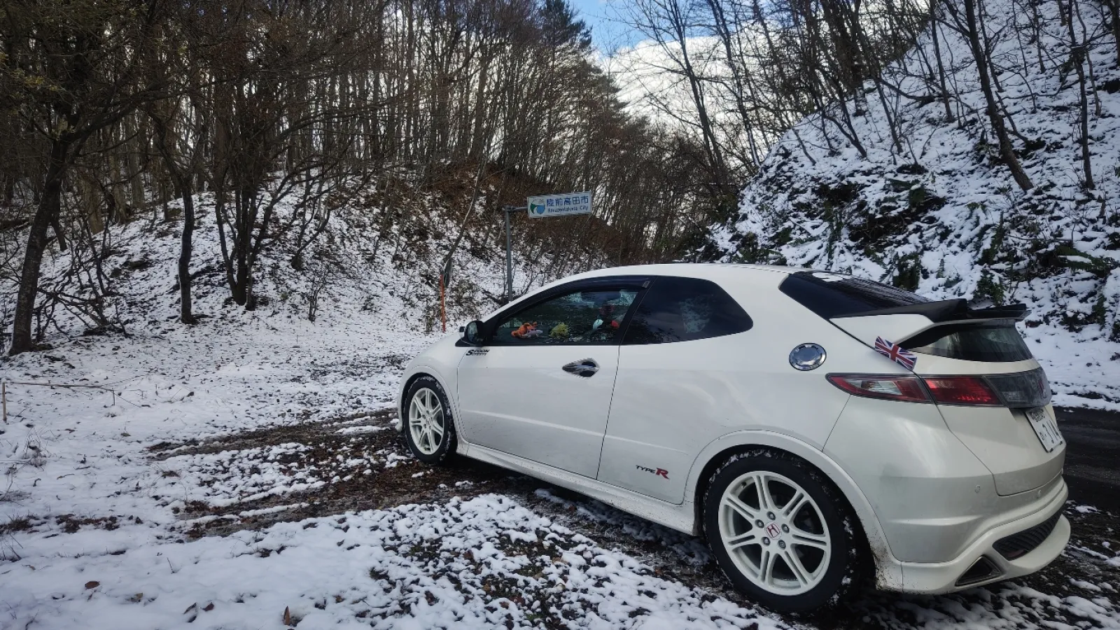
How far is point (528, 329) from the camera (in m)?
3.811
